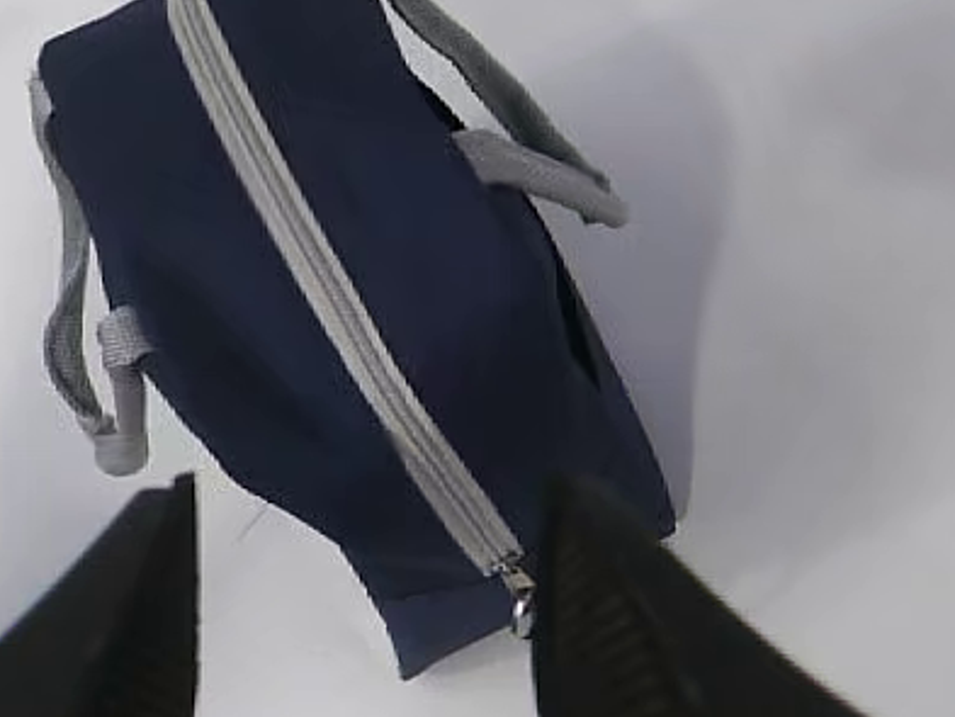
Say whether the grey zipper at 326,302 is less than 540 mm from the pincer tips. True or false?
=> true
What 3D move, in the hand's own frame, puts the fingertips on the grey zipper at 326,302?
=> left by 6 mm / down by 69 mm / forward by 220 mm
